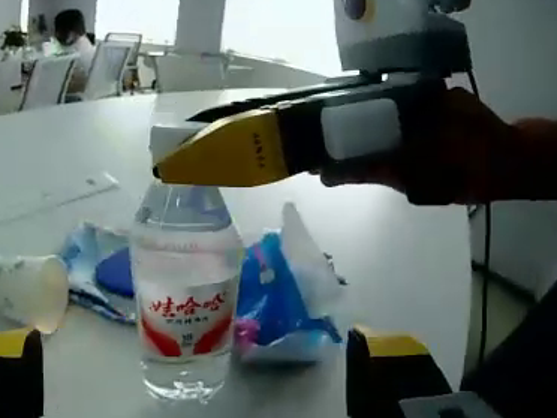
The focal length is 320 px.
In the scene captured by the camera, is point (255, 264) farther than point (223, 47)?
No

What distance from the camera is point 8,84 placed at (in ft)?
5.93

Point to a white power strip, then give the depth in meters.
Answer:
(32, 209), 0.356 meters

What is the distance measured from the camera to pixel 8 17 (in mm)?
2770

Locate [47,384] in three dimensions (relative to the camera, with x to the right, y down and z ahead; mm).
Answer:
(-180, 154, 182)

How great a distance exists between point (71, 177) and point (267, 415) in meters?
0.47

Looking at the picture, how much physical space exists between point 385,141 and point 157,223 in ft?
0.34

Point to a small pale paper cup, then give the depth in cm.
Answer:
(23,289), 20.4 cm

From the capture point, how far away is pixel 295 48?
7.201ft

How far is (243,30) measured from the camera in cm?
235.1

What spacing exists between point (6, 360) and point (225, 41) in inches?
113.25

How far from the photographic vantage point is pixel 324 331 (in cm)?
26.4

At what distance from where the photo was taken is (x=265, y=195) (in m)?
0.52

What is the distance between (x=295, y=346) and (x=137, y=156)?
0.47 m

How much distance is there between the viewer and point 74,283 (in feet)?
0.89

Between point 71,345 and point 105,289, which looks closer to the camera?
point 71,345

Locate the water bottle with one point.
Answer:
(184,292)

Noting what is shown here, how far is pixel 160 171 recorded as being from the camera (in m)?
0.12

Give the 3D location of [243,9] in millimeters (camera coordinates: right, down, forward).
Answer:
(-223, -1643, 2261)
